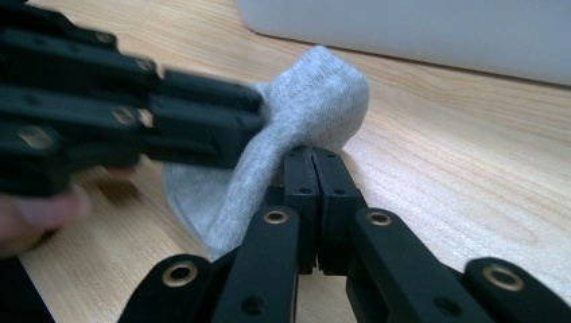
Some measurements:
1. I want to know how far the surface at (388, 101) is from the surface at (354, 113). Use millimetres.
approximately 63 mm
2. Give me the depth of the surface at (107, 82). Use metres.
approximately 0.10 m
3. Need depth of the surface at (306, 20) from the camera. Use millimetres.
approximately 174 mm
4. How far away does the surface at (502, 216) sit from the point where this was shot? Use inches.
approximately 4 in
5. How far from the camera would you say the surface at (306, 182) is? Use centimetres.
approximately 8 cm
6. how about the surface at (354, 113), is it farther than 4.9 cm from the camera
yes
